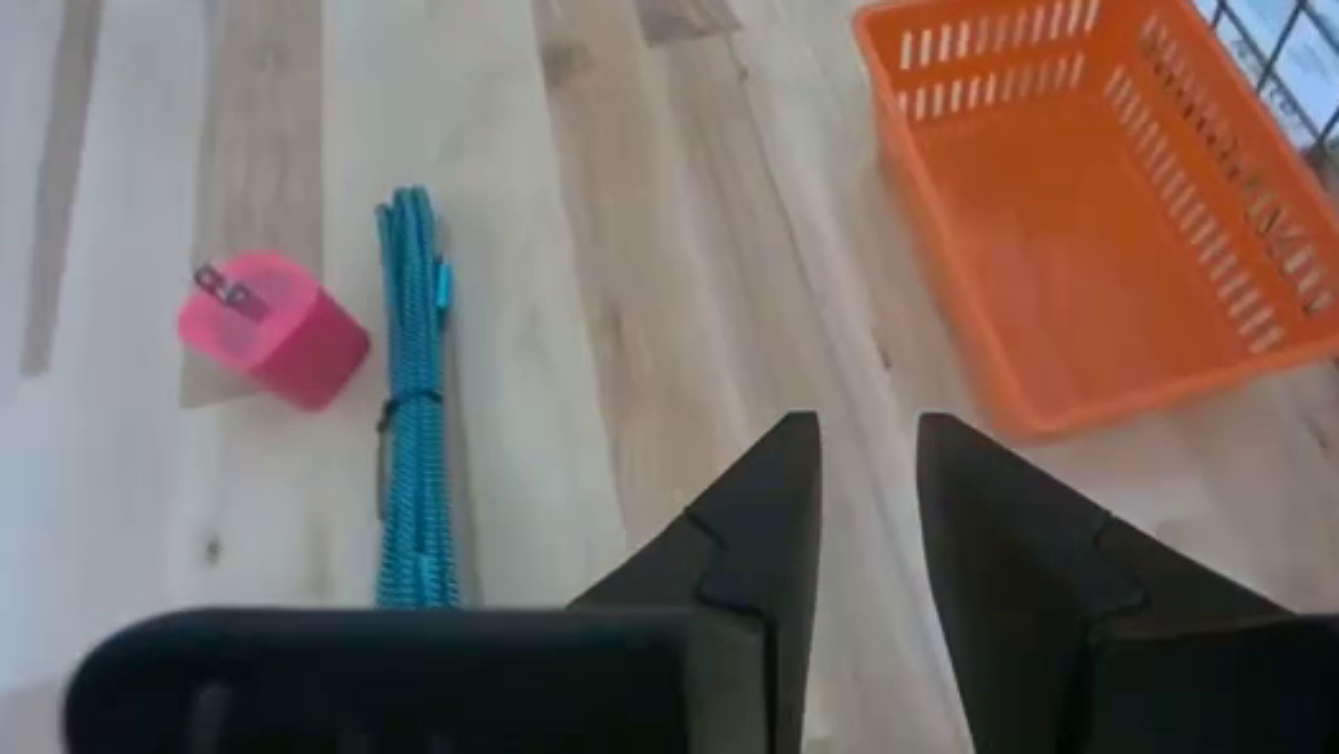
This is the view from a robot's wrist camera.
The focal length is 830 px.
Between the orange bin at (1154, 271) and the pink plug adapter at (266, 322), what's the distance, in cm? about 28.5 cm
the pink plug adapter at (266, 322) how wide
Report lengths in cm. about 3.4 cm
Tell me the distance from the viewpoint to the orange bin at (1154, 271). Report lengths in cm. about 28.8 cm
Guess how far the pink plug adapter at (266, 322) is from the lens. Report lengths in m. about 0.239 m
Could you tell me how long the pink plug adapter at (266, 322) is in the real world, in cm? about 5.3 cm
